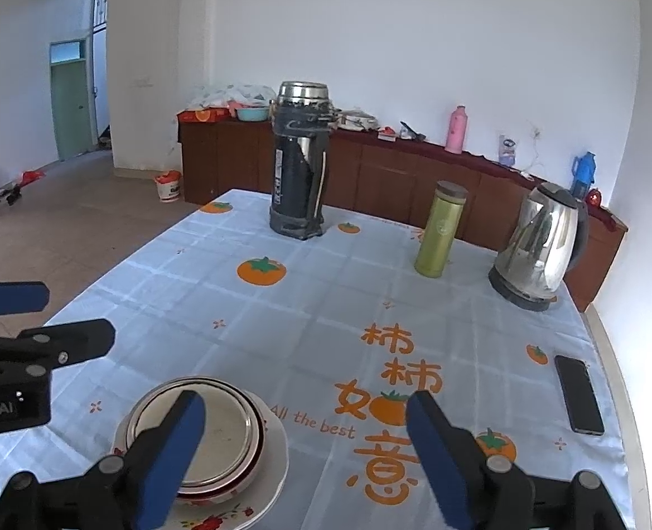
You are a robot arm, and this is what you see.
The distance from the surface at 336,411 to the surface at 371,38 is 271.1 centimetres.
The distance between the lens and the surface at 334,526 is 25.8 centimetres.
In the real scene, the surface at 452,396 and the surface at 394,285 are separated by 25.8 centimetres, point to point.
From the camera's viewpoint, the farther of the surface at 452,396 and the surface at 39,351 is the surface at 452,396.
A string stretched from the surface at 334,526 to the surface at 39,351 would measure 30.1 centimetres.
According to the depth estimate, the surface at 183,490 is 20.0 centimetres from the camera.
